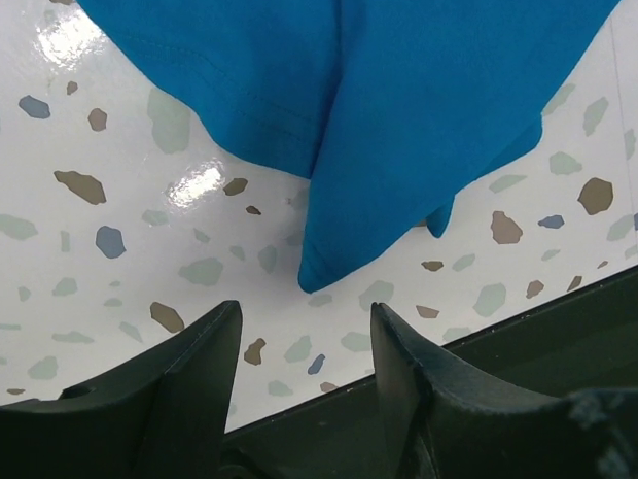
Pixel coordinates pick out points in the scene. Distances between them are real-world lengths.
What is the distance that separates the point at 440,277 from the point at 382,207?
0.205 ft

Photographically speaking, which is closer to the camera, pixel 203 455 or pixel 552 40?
pixel 203 455

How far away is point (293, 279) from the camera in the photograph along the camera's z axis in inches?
7.29

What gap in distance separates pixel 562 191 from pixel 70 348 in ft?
0.796

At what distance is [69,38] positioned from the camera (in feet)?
0.432

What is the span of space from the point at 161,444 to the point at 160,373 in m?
0.015

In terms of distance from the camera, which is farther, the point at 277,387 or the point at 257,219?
the point at 277,387

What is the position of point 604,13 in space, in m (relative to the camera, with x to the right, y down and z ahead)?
(0.093, -0.073, 0.128)

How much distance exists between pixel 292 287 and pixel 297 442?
118 millimetres

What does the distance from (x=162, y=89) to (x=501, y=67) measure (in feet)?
0.365

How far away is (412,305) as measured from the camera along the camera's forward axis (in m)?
0.197

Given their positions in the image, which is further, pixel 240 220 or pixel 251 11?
pixel 240 220

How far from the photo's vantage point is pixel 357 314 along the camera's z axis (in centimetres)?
19.8

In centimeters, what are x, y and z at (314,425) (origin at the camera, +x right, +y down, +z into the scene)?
(-0.3, 11.1, 23.8)

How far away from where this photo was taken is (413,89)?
128mm

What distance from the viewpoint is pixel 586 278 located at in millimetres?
194

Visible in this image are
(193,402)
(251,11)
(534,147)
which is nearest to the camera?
(193,402)

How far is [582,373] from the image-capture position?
22.6 centimetres

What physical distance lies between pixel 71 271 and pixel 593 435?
0.196 meters

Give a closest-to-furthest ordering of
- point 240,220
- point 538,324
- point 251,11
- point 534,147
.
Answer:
point 251,11 → point 534,147 → point 240,220 → point 538,324

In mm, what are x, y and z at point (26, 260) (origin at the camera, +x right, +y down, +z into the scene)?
(-126, 9, 173)

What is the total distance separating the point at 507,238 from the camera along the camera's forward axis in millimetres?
180

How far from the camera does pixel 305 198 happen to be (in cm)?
16.5
